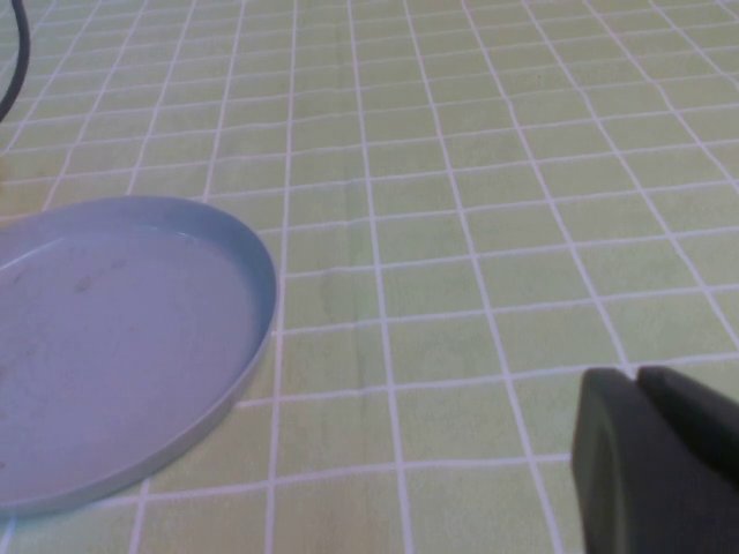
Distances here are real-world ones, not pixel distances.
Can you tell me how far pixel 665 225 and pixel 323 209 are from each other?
18.4 cm

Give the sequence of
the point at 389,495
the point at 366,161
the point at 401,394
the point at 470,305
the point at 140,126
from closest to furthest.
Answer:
the point at 389,495 → the point at 401,394 → the point at 470,305 → the point at 366,161 → the point at 140,126

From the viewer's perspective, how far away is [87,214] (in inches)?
15.65

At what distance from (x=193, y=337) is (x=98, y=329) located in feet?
0.16

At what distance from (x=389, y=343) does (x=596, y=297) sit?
100 millimetres

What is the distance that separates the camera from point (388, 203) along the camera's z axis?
40.3 cm

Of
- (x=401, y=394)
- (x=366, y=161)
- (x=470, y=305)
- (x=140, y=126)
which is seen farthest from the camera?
(x=140, y=126)

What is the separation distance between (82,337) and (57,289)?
4.4 centimetres

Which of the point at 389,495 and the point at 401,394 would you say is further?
the point at 401,394

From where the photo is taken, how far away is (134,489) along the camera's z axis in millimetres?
275

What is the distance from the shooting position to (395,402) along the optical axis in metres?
0.29

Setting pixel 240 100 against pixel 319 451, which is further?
pixel 240 100

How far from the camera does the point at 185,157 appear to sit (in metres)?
0.46

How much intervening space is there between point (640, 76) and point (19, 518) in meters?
0.45

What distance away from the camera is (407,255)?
366 millimetres

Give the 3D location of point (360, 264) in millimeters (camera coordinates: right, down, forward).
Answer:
(-3, -14, 364)

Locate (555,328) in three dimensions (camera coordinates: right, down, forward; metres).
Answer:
(0.086, 0.016, 0.318)

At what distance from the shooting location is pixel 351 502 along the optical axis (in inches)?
10.30

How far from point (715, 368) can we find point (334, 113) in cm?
30.0

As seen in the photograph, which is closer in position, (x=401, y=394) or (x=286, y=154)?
(x=401, y=394)

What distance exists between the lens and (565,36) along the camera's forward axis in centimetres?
54.7

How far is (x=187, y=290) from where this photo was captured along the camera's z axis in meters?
0.36

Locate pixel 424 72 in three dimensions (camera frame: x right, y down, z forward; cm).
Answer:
(4.3, -16.4, 52.4)
